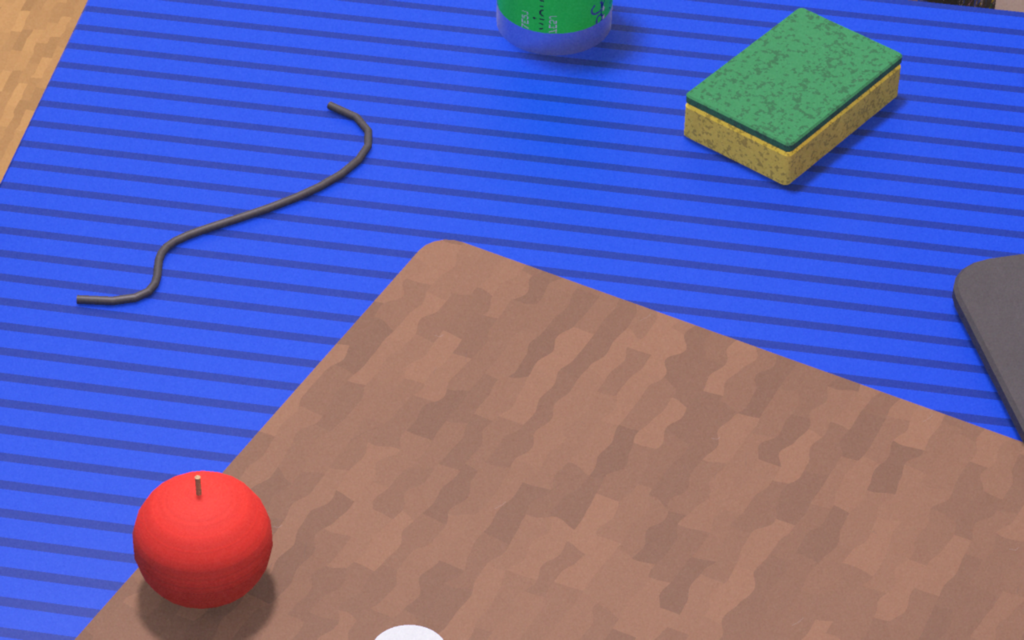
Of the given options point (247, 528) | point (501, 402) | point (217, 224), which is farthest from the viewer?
point (217, 224)

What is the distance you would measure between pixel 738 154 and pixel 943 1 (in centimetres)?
94.4

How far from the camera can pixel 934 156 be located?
158.4cm

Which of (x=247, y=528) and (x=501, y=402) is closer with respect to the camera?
(x=247, y=528)

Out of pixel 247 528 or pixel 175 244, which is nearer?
pixel 247 528

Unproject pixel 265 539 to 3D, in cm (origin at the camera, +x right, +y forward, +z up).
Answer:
(-10.9, 130.7, -9.7)

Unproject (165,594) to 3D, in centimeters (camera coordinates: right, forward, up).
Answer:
(-15.3, 130.5, -12.2)

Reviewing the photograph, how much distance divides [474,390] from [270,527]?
0.162 metres

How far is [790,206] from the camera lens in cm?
155.1

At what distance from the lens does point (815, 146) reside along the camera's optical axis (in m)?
1.567

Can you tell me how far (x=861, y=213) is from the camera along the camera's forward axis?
1.547 meters

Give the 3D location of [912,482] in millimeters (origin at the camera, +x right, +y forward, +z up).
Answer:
(189, 1392, -77)

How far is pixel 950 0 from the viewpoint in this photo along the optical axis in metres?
2.462

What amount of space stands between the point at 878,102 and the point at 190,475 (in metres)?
0.488

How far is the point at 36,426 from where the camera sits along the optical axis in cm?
141.9

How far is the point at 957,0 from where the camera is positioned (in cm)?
245.8

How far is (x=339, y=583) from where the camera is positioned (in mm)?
1339

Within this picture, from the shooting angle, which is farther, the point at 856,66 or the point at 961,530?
the point at 856,66

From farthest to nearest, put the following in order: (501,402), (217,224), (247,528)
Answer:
(217,224)
(501,402)
(247,528)

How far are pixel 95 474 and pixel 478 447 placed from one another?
0.182m

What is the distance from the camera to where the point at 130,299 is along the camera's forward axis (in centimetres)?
148.4

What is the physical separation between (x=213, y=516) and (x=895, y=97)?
1.697 ft

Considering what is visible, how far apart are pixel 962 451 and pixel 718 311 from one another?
5.99 inches
